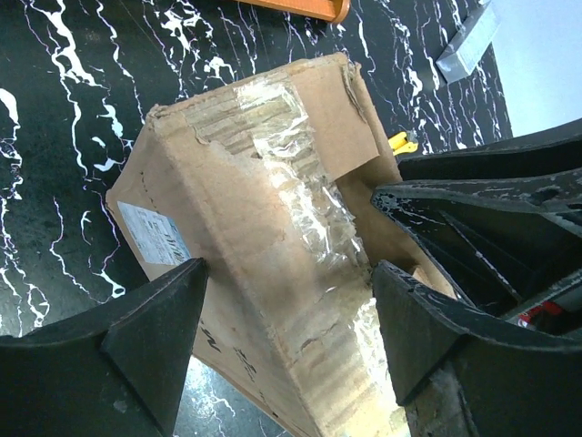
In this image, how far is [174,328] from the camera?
112 mm

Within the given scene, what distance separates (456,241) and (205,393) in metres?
0.277

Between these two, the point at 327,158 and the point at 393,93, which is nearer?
the point at 327,158

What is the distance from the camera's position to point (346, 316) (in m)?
0.146

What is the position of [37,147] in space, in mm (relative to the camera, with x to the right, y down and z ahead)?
(-200, -58, 275)

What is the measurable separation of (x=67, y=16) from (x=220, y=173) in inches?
11.08

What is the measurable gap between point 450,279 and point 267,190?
9.6 centimetres

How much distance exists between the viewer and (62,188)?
0.282 metres

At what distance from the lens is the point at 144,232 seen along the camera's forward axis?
206mm

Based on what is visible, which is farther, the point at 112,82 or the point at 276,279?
the point at 112,82

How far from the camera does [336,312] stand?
0.144m

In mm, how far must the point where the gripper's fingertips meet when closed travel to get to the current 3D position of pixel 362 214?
64

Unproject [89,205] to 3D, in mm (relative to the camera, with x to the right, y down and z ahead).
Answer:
(-168, -14, 291)

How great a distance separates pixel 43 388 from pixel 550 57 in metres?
0.858

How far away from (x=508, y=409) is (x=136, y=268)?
0.301 m

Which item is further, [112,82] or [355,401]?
[112,82]

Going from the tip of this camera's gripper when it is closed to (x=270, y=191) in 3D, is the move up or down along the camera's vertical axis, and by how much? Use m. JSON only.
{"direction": "up", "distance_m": 0.030}

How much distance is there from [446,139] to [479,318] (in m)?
0.539

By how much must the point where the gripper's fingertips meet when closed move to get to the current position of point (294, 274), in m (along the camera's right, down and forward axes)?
(0.003, 0.001, -0.014)

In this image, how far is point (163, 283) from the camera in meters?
0.112

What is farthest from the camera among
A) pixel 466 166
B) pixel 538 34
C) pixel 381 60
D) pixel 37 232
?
pixel 538 34

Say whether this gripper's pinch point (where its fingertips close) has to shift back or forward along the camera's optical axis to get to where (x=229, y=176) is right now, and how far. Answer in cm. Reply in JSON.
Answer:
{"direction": "back", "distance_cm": 2.5}

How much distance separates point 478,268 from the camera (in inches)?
6.09

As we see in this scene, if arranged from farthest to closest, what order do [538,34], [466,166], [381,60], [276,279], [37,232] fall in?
[538,34] > [381,60] > [37,232] > [466,166] > [276,279]

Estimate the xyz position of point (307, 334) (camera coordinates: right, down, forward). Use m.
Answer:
(0.006, 0.044, 0.137)

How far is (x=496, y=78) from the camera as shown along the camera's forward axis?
2.178ft

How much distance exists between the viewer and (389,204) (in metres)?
0.173
